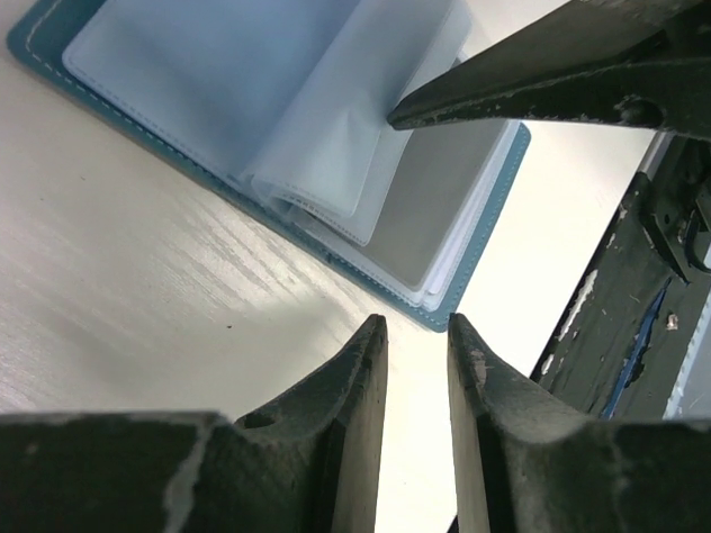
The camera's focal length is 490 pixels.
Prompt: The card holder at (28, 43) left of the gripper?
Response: yep

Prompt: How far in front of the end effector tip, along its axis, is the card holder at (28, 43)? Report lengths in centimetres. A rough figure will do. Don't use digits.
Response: four centimetres

